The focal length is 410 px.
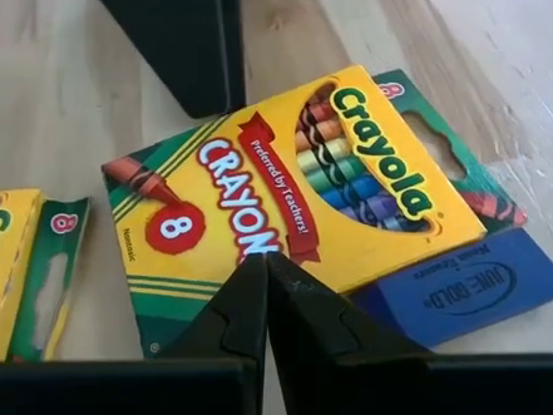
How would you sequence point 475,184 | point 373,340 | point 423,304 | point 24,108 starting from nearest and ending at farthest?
point 373,340
point 423,304
point 475,184
point 24,108

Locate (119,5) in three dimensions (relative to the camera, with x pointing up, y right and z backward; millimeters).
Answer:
(49, -38, -96)

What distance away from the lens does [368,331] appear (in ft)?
0.224

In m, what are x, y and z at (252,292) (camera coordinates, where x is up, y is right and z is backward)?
(-0.017, -0.005, -0.082)

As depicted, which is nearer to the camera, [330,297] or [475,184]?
[330,297]

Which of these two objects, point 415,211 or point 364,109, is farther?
point 364,109

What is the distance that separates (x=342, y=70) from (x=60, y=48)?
0.412 feet

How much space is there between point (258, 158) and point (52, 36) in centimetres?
12.7

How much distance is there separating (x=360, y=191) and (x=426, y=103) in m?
0.047

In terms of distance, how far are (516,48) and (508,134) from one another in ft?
0.139

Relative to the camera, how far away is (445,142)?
0.137 m

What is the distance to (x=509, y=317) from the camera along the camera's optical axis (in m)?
0.104

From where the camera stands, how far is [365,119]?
0.136 m

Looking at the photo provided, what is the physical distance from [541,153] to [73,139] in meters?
0.159

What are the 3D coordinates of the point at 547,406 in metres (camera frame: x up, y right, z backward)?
(-0.018, 0.024, -0.039)

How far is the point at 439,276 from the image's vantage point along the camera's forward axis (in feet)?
0.360

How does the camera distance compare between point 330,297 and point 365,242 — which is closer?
point 330,297

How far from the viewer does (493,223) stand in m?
0.118

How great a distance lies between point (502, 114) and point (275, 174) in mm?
80

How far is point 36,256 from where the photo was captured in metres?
0.124

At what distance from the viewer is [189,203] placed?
0.125 meters

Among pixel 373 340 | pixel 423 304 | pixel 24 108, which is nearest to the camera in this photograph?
pixel 373 340

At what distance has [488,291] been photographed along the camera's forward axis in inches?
4.23
